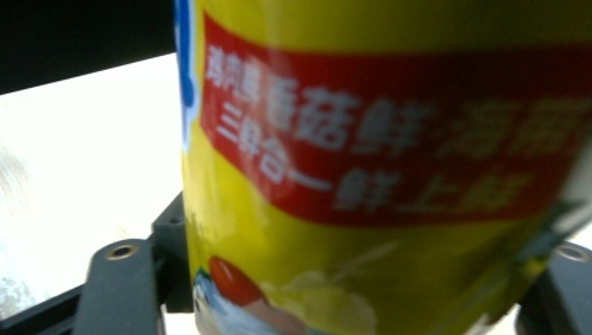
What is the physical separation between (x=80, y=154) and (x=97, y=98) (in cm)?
16.9

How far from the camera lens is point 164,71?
494 mm

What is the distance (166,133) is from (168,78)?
0.193 meters

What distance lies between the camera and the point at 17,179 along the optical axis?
0.257 meters

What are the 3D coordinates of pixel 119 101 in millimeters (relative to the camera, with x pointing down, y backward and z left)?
(-87, -397, 232)

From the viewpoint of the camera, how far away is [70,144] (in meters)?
0.304

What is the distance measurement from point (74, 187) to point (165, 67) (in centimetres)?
33.6

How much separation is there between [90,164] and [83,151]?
3.3cm

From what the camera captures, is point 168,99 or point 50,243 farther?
point 168,99

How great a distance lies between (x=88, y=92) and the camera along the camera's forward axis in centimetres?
43.7

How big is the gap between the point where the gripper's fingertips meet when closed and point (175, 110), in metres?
0.292

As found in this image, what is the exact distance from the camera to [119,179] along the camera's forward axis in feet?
0.796

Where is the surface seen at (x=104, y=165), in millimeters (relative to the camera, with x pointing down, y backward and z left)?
(-2, -263, 167)

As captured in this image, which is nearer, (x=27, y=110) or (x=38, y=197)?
(x=38, y=197)

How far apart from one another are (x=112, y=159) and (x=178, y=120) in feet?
0.264

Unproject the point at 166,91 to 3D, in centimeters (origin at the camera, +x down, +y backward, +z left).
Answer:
(-10.3, -41.2, 17.5)

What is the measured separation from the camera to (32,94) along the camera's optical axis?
0.457 meters

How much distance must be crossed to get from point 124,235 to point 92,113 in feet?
0.829

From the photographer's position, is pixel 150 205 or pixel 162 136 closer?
pixel 150 205

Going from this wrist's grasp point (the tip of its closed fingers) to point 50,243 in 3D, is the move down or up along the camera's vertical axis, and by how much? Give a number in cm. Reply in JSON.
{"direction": "down", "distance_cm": 4.1}

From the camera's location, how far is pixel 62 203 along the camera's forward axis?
0.730ft

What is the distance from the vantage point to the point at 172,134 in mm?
301

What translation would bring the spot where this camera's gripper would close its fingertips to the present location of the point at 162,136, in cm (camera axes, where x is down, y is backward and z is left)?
(-3.8, -18.9, 14.1)

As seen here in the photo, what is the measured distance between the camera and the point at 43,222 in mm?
206
